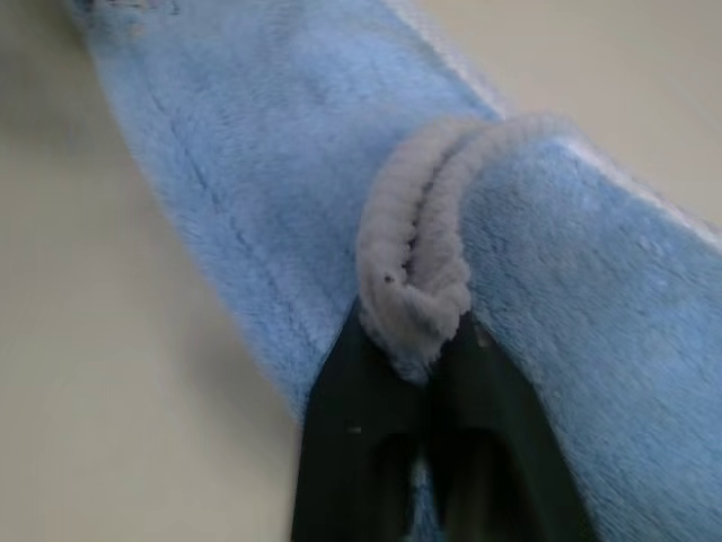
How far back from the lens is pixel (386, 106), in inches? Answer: 4.7
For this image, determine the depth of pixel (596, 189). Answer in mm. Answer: 101
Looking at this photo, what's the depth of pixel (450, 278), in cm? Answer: 6.9
